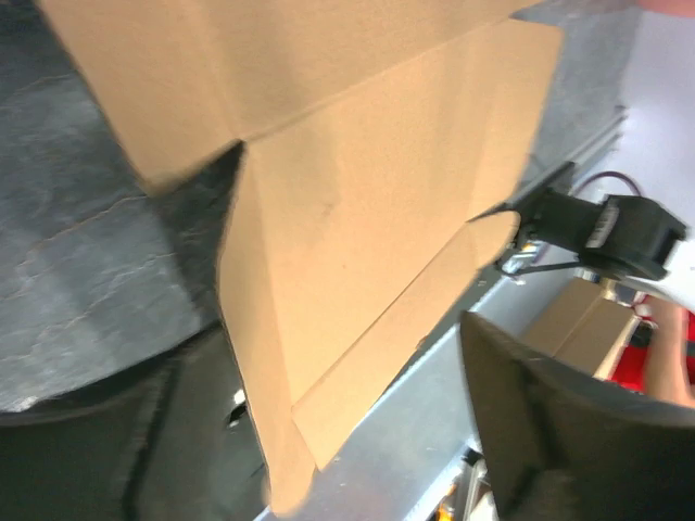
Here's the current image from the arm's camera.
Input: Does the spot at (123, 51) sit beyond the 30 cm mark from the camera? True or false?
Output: false
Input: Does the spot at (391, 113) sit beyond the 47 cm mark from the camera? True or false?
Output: false
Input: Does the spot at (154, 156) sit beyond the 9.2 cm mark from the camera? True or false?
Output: true
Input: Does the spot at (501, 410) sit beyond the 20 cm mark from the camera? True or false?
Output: false
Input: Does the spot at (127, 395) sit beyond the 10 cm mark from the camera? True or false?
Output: false
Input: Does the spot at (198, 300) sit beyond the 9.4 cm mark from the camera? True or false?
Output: true
